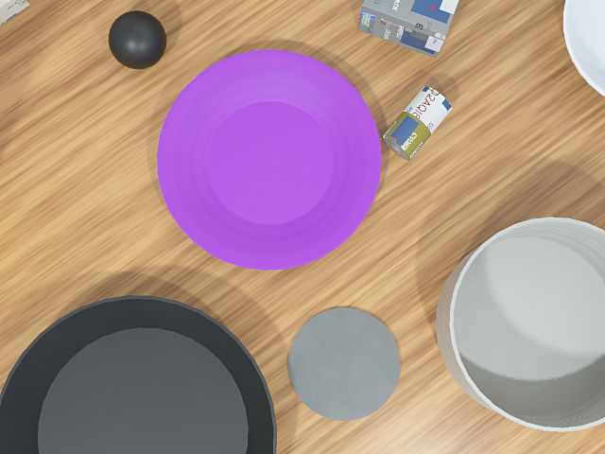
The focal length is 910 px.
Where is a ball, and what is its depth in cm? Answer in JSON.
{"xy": [137, 40], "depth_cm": 79.8}
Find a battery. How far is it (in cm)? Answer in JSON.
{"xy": [417, 123], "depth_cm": 80.6}
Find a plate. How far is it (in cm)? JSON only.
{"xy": [268, 160], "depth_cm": 83.2}
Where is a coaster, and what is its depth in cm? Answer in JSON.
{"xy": [344, 364], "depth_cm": 80.8}
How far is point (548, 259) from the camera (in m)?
0.819
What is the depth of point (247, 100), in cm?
83.7
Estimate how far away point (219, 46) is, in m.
0.850
